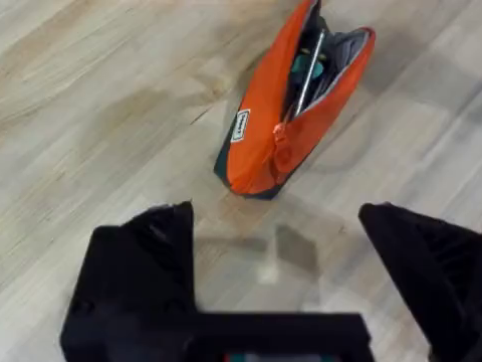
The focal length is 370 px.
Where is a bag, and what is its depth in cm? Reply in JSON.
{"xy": [270, 141], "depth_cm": 34.3}
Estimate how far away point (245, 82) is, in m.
0.458
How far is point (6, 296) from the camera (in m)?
0.381
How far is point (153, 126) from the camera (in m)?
0.437
